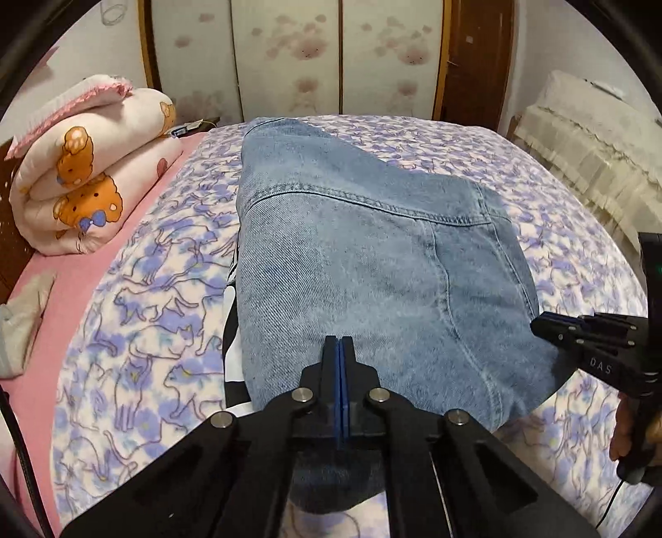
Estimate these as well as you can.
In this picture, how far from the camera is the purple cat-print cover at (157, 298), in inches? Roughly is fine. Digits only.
13
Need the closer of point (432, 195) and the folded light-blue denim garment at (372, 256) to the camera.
folded light-blue denim garment at (372, 256)
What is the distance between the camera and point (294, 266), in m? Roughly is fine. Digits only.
0.12
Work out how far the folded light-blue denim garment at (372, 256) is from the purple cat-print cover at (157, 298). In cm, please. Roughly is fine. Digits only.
35
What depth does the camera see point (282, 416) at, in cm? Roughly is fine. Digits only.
7
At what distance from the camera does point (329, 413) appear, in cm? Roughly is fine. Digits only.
7
